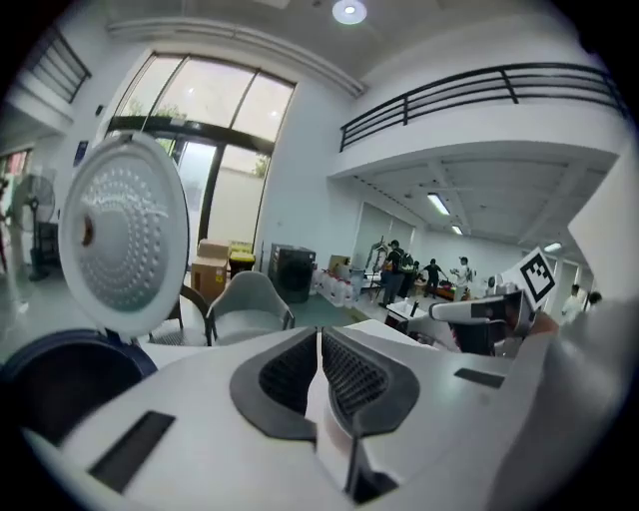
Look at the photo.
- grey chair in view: Yes
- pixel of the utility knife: No utility knife in view
